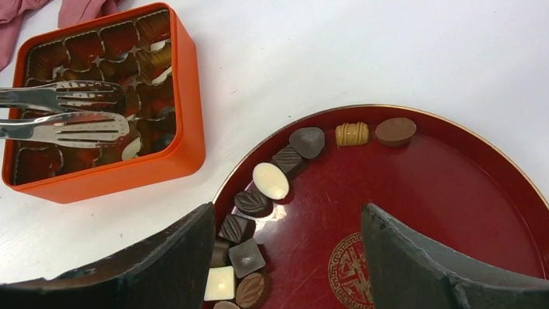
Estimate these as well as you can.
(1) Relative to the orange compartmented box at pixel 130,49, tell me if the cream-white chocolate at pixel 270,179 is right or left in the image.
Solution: right
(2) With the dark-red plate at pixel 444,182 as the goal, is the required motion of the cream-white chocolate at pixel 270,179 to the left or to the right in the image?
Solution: right
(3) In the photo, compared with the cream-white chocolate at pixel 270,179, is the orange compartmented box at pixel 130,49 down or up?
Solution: up
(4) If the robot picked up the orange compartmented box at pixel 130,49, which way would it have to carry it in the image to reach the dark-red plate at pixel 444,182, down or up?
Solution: down
